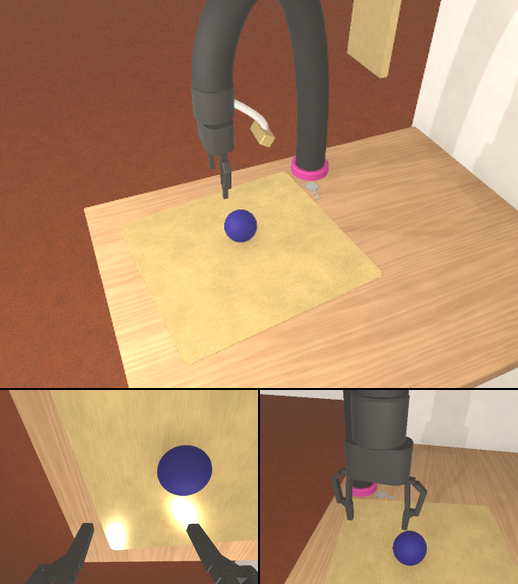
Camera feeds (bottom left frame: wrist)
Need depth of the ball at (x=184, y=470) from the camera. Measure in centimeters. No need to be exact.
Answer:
Somewhere near 13 cm.
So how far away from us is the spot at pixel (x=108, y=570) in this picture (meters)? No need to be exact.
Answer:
It's roughly 2.04 m from the lens.
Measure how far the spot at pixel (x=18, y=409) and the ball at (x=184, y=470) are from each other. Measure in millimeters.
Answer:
roughly 230 mm
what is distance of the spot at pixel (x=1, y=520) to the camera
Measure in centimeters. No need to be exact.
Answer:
150 cm or so.
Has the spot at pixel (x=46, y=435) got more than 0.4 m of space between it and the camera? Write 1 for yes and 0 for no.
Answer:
0
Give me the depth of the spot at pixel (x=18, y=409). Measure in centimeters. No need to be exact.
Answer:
That's 16 cm.
